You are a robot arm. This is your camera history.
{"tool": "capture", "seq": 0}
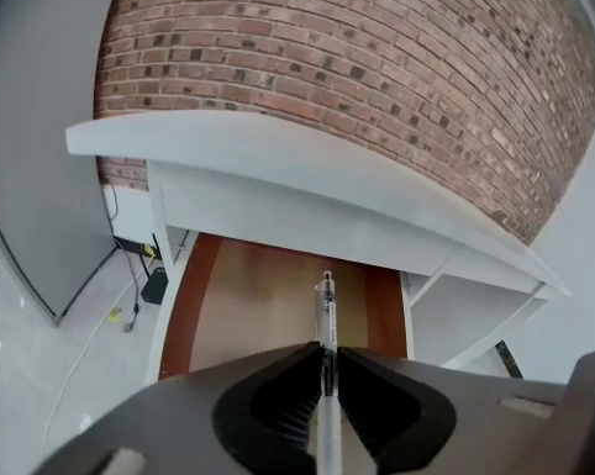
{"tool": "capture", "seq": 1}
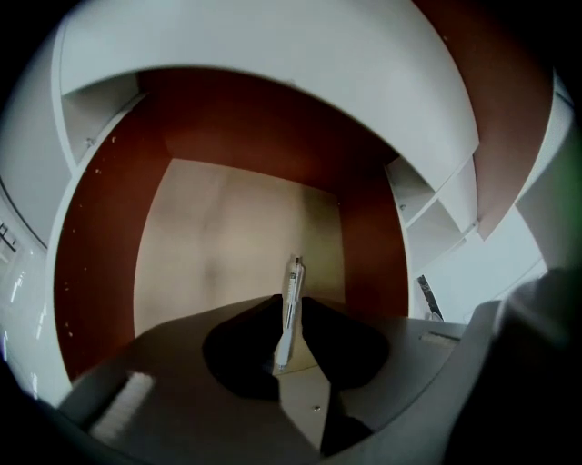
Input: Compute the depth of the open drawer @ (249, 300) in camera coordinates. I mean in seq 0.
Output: 284 mm.
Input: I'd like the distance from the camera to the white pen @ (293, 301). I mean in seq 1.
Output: 152 mm.
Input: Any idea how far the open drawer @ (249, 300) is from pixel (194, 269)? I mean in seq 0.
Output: 103 mm.
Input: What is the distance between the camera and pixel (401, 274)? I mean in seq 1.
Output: 121 mm.
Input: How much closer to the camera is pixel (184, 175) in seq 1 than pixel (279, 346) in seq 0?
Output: 103 mm.
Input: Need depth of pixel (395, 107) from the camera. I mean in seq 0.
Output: 541 mm.
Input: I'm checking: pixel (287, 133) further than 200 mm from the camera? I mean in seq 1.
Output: Nope.
